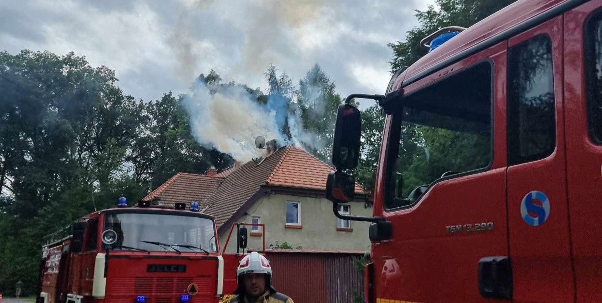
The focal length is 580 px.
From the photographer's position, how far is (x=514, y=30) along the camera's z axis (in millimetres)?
2920

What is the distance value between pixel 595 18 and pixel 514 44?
48 cm

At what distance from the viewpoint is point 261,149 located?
103 ft

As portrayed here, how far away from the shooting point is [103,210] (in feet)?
30.9

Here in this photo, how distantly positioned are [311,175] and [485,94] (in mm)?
23890

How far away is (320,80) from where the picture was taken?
4975 centimetres

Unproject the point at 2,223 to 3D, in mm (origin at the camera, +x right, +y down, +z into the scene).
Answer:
(-22324, 5415, 43000)

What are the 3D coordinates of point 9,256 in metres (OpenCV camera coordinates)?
(-19.52, 7.04, 38.53)

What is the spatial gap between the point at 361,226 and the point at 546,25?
2376 centimetres

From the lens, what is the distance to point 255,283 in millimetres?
3680

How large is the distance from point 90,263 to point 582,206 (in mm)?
8193

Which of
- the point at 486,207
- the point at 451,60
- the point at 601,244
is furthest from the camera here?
the point at 451,60

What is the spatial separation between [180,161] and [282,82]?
12.5 metres

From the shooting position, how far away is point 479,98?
3.15 metres

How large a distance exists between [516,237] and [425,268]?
2.29 ft

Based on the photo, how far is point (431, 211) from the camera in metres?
3.22

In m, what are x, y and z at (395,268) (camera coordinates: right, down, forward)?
(0.58, 0.71, 3.50)

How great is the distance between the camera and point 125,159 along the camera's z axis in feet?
180

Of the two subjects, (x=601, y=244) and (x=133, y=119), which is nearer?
(x=601, y=244)

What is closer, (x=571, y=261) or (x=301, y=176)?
(x=571, y=261)

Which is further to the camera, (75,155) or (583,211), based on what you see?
(75,155)

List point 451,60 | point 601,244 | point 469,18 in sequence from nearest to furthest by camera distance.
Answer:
point 601,244 < point 451,60 < point 469,18

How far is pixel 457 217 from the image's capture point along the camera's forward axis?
298 cm
